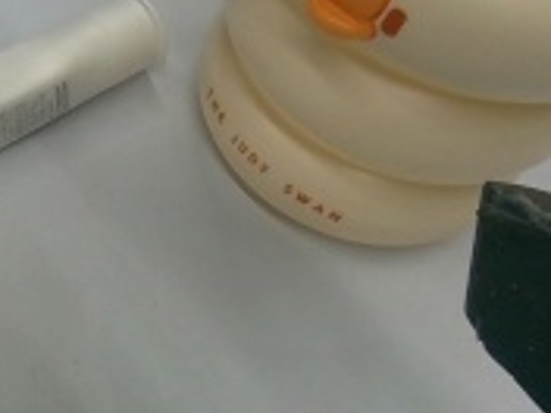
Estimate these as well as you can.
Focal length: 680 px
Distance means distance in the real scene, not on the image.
The segment joining the spot at (x=392, y=136) and the spot at (x=355, y=120) has a length of 0.4 inches.
The short white cap located at (x=14, y=98) has a depth from the camera of 6.8 inches.
Comparing the spot at (x=277, y=408) with the spot at (x=402, y=261), the nearer to the camera is the spot at (x=277, y=408).
The camera depth at the spot at (x=208, y=92) is 7.7 inches.
Between the spot at (x=352, y=242) and the spot at (x=355, y=183), the more distant from the lens is the spot at (x=352, y=242).
The vector from the spot at (x=208, y=92) to the short white cap located at (x=14, y=98) has a length of 2.2 inches.
